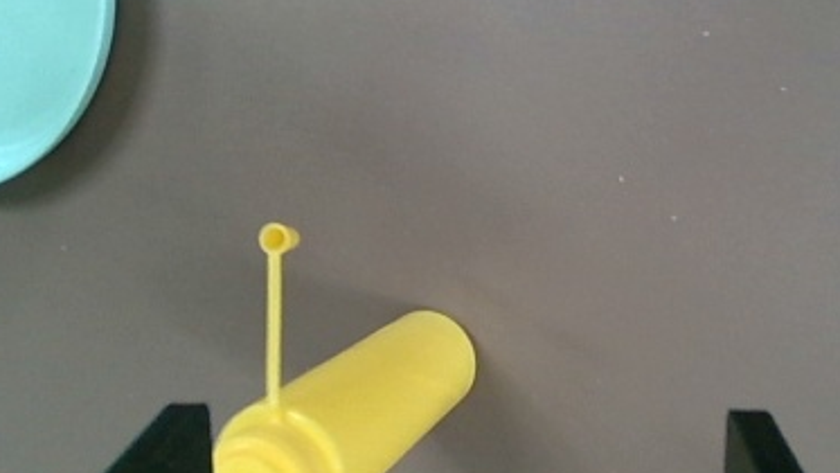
How far is the yellow squeeze bottle located at column 345, row 438 in front of your fingers, counting only the direction they point in centimetres?
11
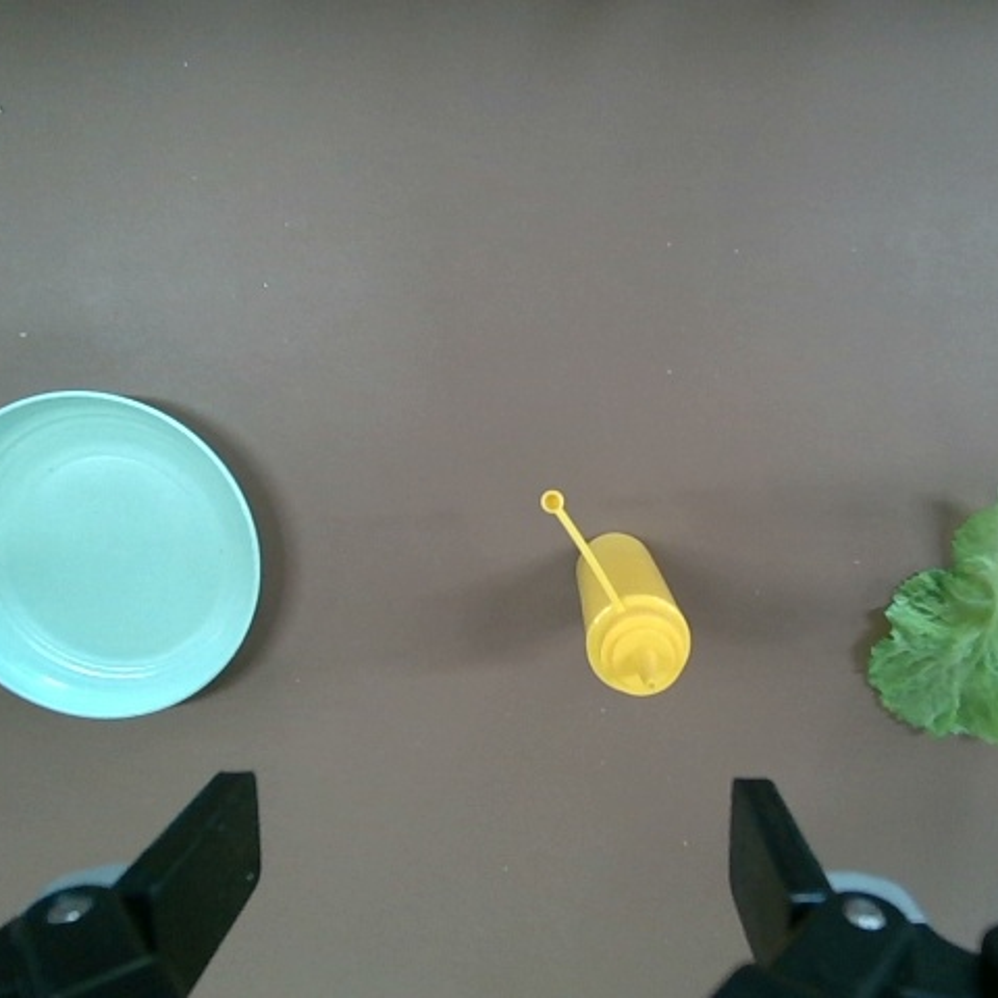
How far is the lettuce leaf in front of your fingers, counting only the direction they point in centimetres?
32
